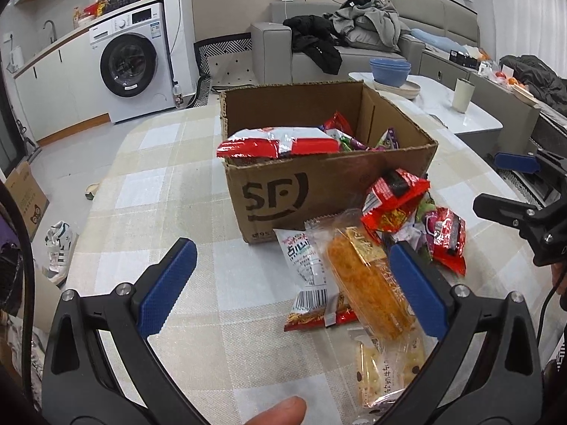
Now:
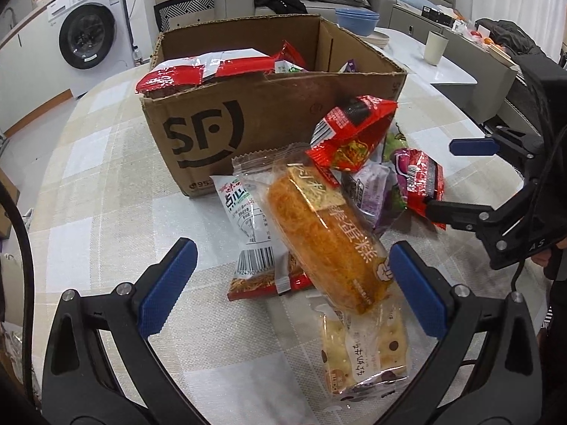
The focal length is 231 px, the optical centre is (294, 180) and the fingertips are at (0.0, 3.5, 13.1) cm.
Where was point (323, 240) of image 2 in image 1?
[370, 284]
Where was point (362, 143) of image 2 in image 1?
[401, 211]
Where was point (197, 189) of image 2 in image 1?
[258, 238]
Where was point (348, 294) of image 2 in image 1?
[384, 325]
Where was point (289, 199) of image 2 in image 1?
[345, 254]
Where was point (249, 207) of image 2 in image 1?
[310, 258]
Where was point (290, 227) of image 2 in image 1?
[345, 274]
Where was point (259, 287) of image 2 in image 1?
[311, 320]
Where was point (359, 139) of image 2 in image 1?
[399, 208]
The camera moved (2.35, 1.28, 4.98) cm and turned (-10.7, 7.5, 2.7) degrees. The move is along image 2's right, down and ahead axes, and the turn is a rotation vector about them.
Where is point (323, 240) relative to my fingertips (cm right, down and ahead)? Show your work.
Same point in image 1: (370, 284)
Lens distortion: too large to triangulate
Depth by eye ~ 12.5 cm
Right of the camera = (x - centre x) * depth / focal length = (323 - 294) * 12.5 / 231 = 1.6 cm
Down from the camera = (y - centre y) * depth / focal length = (240 - 180) * 12.5 / 231 = 3.2 cm
From the fingertips = (right, down, depth) - fingertips = (1.6, 3.2, 12.5) - (0.0, 3.5, 13.1) = (1.6, -0.3, -0.6) cm
Would the fingertips close on that exact spot? yes
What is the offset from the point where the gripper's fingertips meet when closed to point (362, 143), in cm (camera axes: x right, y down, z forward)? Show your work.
Same point in image 1: (401, 211)
Lens distortion: too large to triangulate
Depth by eye ~ 15.2 cm
Right of the camera ~ 4.6 cm
Down from the camera ~ -2.6 cm
From the fingertips = (right, down, depth) - fingertips = (4.6, -2.6, 15.2) - (0.0, 3.5, 13.1) = (4.6, -6.1, 2.1) cm
Would the fingertips close on that exact spot? no
